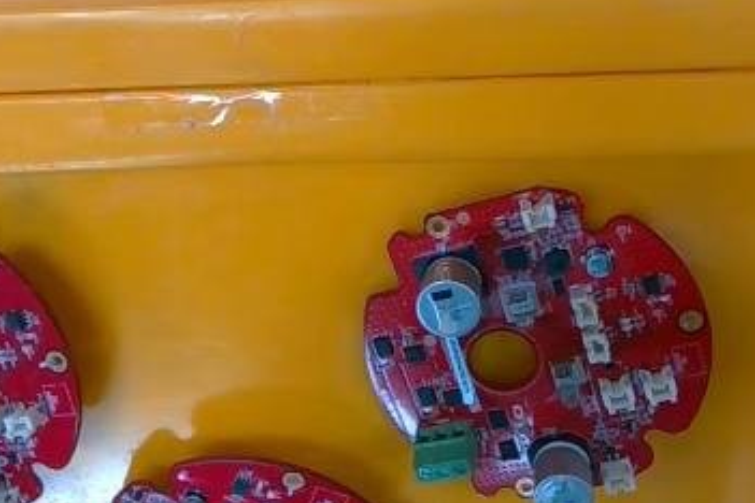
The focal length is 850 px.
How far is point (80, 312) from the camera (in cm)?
23.5
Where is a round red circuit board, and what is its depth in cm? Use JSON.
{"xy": [614, 334], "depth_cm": 21.9}
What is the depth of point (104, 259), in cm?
23.0
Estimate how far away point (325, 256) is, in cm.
22.8
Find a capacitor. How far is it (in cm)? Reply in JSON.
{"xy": [564, 482], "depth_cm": 22.0}
